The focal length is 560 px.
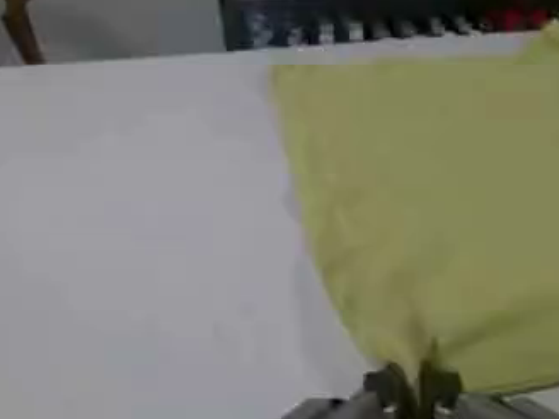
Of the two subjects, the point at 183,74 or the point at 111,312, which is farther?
the point at 183,74

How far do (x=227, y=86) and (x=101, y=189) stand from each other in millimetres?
161

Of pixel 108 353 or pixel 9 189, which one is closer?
pixel 108 353

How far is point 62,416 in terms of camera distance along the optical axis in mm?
222

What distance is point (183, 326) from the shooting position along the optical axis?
25.4 cm

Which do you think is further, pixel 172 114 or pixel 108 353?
pixel 172 114

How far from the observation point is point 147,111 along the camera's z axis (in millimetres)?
447

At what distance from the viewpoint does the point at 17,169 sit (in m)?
0.388

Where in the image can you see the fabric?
(411, 375)

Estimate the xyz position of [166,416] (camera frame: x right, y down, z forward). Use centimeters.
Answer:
(-4.2, 7.8, 21.6)

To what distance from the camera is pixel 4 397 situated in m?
0.234

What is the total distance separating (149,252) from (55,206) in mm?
80

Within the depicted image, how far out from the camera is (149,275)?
28.5 cm

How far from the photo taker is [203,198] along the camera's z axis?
0.338 metres

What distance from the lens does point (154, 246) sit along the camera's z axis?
0.998 feet

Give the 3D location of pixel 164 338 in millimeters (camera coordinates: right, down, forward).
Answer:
(-48, 55, 249)

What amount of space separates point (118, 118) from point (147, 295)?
20.4 centimetres

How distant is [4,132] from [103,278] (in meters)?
0.206
